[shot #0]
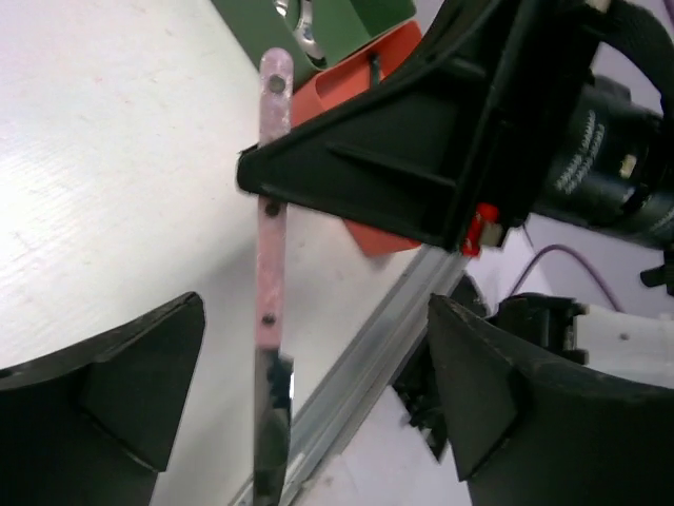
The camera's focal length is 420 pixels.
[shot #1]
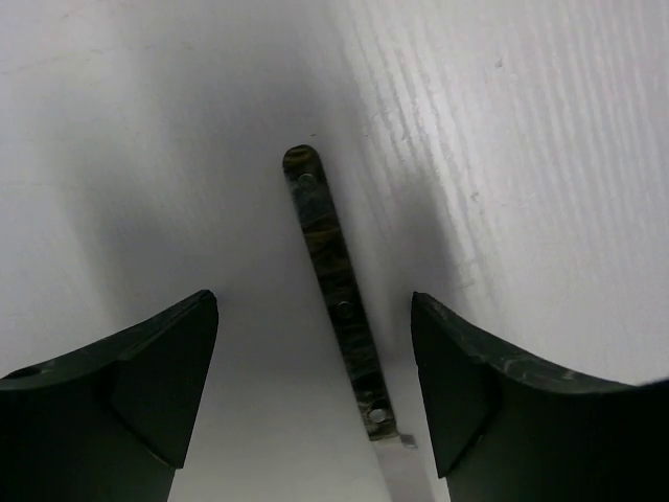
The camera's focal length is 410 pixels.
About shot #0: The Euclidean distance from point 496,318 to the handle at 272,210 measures 13.4 inches.
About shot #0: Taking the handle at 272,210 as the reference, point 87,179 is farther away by 4.7 inches.
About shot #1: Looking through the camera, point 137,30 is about 5.1 inches away.
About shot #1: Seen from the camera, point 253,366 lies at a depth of 6.3 inches.
